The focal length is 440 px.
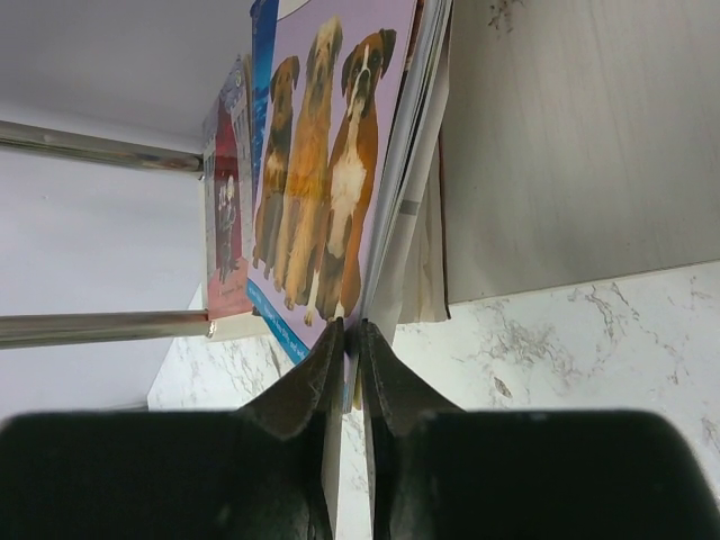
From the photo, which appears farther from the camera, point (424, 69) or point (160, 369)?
point (160, 369)

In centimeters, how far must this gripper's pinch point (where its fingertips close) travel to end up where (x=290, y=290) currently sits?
7.1

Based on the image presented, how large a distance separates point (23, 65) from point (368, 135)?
1.080 ft

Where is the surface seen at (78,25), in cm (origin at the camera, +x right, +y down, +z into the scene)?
(-20.5, -18.0, 31.9)

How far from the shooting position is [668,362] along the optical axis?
0.581ft

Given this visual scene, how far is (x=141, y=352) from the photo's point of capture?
2.515ft

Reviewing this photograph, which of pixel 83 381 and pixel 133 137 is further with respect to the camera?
pixel 83 381

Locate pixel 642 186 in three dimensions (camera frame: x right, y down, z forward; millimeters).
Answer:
(84, -25, 128)

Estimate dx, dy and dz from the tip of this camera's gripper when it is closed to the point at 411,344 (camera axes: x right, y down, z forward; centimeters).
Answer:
(3.8, 2.9, 14.7)

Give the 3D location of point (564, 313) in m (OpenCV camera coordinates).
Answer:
(0.100, 0.021, 0.213)

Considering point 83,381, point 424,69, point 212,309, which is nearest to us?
point 424,69

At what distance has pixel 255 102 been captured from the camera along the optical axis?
287mm

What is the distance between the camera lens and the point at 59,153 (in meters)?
0.37

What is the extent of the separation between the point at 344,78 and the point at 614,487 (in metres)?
0.17

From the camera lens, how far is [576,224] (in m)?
0.15

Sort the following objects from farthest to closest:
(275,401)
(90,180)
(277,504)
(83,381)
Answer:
(83,381)
(90,180)
(275,401)
(277,504)

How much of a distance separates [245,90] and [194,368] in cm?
47.4

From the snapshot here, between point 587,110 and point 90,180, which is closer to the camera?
point 587,110

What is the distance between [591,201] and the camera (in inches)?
5.54

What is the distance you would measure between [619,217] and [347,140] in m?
0.10

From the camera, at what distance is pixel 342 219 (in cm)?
17.0

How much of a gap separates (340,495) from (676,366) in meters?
0.27

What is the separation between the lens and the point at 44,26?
31.4cm

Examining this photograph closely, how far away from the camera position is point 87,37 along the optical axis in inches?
12.93

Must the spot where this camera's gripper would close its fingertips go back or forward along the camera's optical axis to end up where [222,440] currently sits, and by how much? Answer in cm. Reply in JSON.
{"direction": "back", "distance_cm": 11.2}

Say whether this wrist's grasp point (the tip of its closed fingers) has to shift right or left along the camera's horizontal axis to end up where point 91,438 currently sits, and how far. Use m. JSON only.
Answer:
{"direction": "left", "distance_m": 0.019}

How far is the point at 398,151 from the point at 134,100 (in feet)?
1.12
